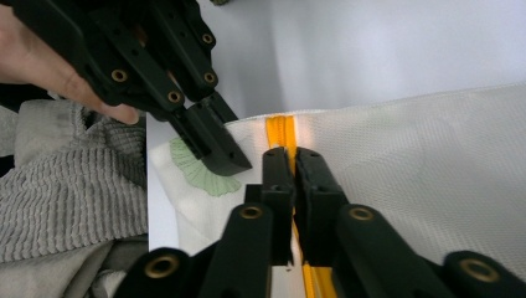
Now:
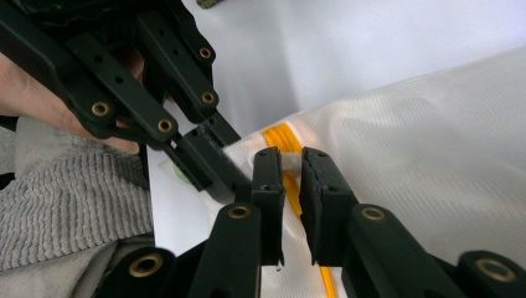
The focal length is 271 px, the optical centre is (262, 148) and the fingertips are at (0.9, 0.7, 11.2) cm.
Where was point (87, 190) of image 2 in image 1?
[86, 187]
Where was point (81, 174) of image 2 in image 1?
[80, 169]
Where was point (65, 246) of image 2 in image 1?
[59, 243]
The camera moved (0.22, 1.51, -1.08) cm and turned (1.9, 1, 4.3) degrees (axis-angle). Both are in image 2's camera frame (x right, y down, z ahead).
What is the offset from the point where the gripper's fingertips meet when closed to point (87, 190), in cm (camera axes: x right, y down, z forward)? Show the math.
In image 1: (86, 187)
Lens distortion: small
Without the rotation = (86, 187) rotated by (-1.9, -1, -4.3) degrees = (82, 210)
Shift in y = 210 - 190 = 20 px
Pixels from centre = 210 - 148 = 62 px
Depth = (focal length * move down - pixels from centre * move ahead) / shift = (271 * 1.51 - 62 * (-1.08)) / 20 = (409.21 - (-66.96)) / 20 = 476.17 / 20 = 23.8 cm
Right of the camera ~ -15.6 cm
Down from the camera ~ 3.7 cm
From the fingertips = (right, down, depth) - fingertips = (-15.6, 3.7, 23.8) - (0.9, 0.7, 11.2) = (-16.5, 3.0, 12.6) cm
Between the fingers? no
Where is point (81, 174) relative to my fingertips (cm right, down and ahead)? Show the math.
In image 1: (80, 169)
Lens distortion: small
Without the rotation = (80, 169) rotated by (-1.9, -1, -4.3) degrees = (75, 192)
Shift in y = 192 - 174 = 18 px
Pixels from centre = 192 - 148 = 44 px
Depth = (focal length * move down - pixels from centre * move ahead) / shift = (271 * 1.51 - 44 * (-1.08)) / 18 = (409.21 - (-47.52)) / 18 = 456.73 / 18 = 25.4 cm
Right of the camera ~ -17.2 cm
Down from the camera ~ 2.4 cm
From the fingertips = (right, down, depth) - fingertips = (-17.2, 2.4, 25.4) - (0.9, 0.7, 11.2) = (-18.1, 1.7, 14.2) cm
Between the fingers? no
